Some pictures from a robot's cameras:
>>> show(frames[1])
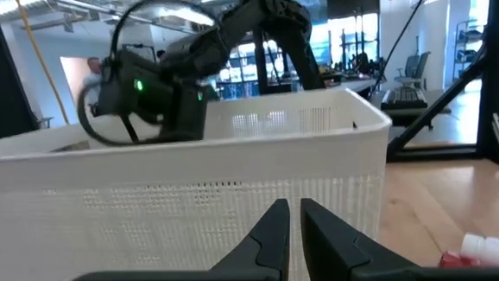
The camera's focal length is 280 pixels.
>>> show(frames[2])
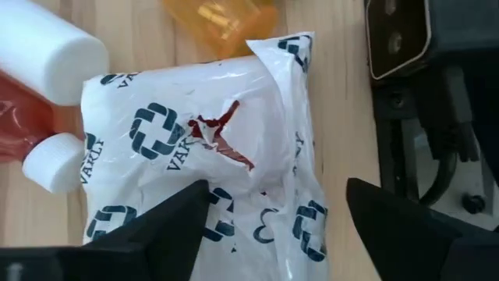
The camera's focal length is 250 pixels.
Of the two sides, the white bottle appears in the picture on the left.
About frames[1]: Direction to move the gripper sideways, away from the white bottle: left.
